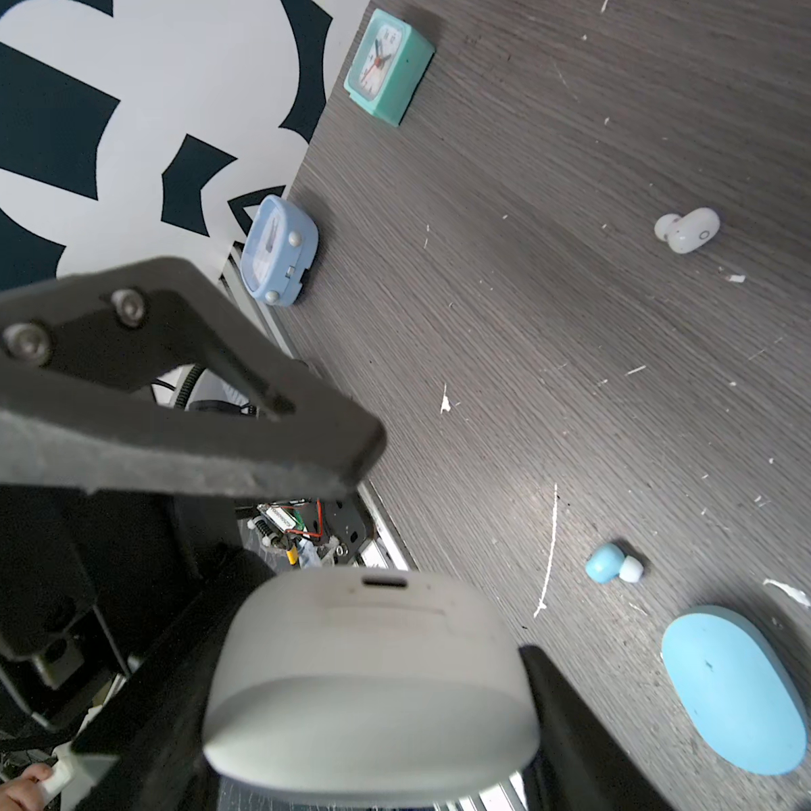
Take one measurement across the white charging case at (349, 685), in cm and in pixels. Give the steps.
Physical size ≈ 5.3 cm
Edges: (213, 681), (530, 692)
Size in pixels = sqrt((530 - 213)^2 + (692 - 681)^2) = 317 px
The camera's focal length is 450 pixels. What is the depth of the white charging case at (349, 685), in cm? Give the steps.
Depth = focal length * physical size / size in pixels = 450 * 5.3 / 317 = 7.5 cm
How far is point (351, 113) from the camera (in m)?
0.438
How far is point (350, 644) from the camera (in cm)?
7.2
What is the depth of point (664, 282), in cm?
23.8
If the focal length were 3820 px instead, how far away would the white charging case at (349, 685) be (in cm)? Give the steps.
Depth = focal length * physical size / size in pixels = 3820 * 5.3 / 317 = 63.9 cm
